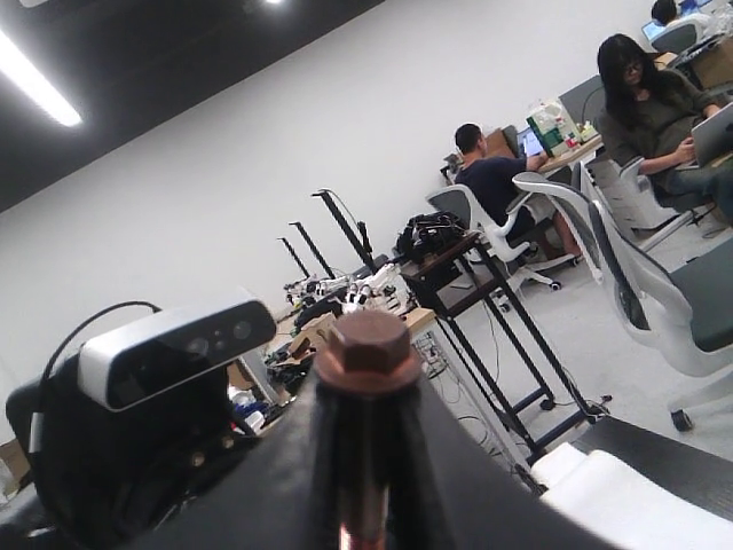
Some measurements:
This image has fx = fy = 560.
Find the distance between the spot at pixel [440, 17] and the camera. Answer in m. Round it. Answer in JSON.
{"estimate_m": 4.98}
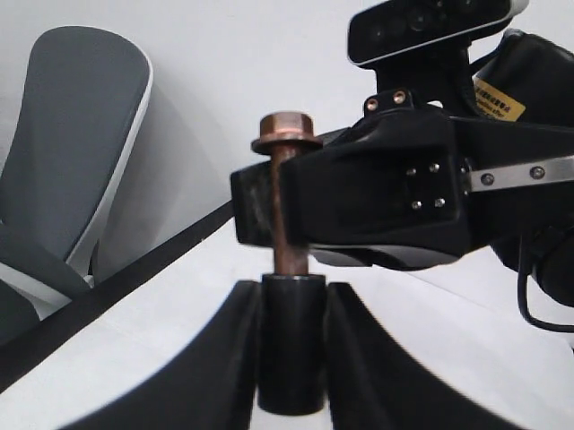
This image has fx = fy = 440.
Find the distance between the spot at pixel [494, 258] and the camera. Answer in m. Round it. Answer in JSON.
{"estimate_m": 0.68}
